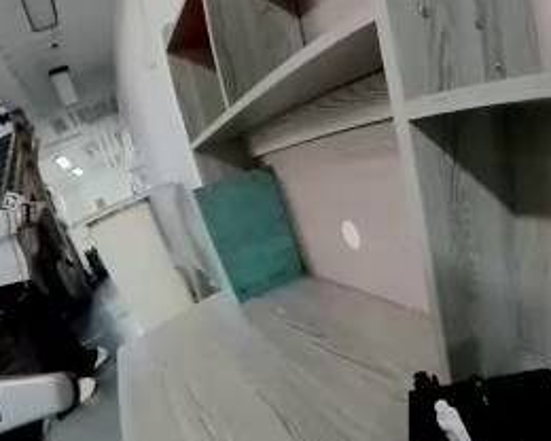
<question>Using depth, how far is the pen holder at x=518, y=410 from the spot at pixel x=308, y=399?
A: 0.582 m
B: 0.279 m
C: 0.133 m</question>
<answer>B</answer>
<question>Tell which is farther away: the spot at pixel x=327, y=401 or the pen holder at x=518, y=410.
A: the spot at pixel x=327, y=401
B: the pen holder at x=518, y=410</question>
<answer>A</answer>
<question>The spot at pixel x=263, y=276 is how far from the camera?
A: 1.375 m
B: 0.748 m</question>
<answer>B</answer>
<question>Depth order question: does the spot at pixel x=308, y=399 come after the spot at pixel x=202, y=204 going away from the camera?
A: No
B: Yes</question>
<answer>A</answer>
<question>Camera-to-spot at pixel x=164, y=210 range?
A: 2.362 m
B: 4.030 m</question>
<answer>A</answer>
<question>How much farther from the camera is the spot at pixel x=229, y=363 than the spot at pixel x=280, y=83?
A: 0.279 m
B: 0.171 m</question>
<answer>B</answer>
